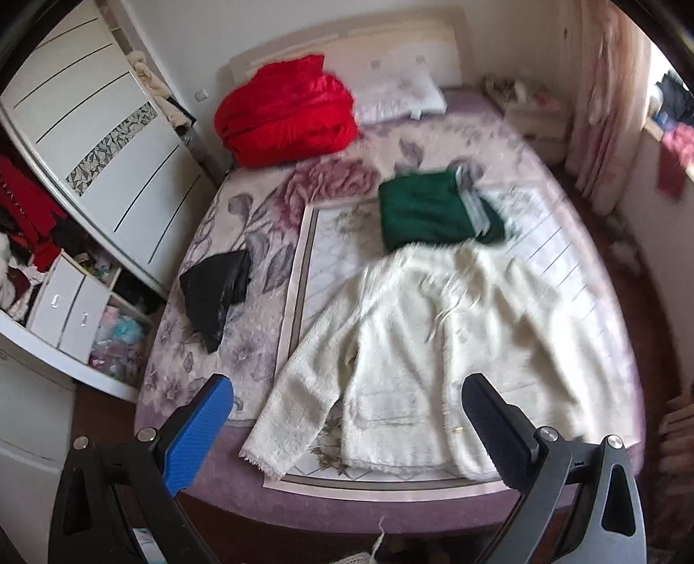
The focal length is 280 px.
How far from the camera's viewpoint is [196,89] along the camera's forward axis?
1.327m

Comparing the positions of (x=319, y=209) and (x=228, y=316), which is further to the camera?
(x=319, y=209)

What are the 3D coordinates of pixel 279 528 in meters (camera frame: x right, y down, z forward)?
(-0.155, 0.554, 0.424)

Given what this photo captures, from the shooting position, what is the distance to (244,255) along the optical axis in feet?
2.771

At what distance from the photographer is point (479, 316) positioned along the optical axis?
0.576 m

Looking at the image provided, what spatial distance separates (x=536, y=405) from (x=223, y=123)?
1513mm

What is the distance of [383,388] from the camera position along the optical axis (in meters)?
0.548

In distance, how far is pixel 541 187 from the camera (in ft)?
2.411

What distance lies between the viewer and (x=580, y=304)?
0.505 m

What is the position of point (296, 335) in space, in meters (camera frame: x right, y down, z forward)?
(-0.128, 0.135, 0.681)

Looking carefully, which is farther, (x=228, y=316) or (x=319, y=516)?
(x=228, y=316)

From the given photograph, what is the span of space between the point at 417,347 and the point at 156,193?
1.663 metres

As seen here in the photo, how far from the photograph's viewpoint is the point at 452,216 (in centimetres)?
68.2

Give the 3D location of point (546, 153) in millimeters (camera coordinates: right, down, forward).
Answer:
(1264, -836, 1278)

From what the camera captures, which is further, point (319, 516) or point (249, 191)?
point (249, 191)

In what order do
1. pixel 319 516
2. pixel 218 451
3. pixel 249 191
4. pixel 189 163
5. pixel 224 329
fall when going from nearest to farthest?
pixel 319 516 → pixel 218 451 → pixel 224 329 → pixel 249 191 → pixel 189 163

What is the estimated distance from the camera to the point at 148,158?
4.014 feet

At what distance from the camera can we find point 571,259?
574 mm

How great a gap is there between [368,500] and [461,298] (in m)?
0.496

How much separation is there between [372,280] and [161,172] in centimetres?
154.5

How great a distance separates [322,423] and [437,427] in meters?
0.241

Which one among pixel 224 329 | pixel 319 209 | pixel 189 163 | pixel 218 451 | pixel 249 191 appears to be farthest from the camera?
pixel 189 163

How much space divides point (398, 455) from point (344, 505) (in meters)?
0.158
